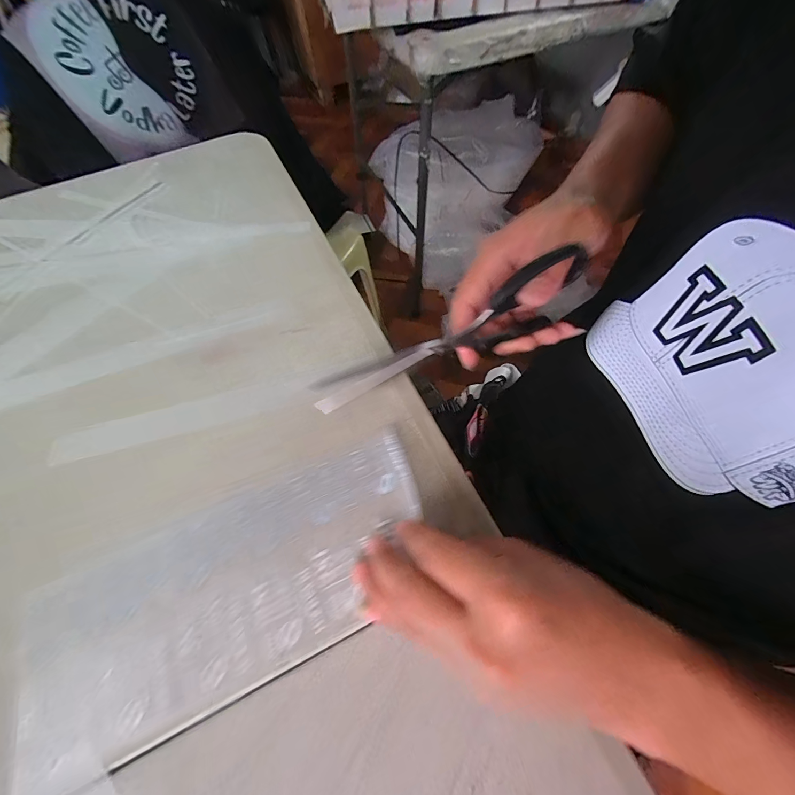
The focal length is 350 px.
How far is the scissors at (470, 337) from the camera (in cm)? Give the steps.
Edge pixels: (319, 411), (588, 259)
Real span parallel to the image plane ≈ 20.0 cm
Apparent span = sqrt((588 - 319)^2 + (411 - 259)^2) = 309 px
Distance from the camera = focal length * real span / apparent span = 350 * 20.0 / 309 = 22.7 cm
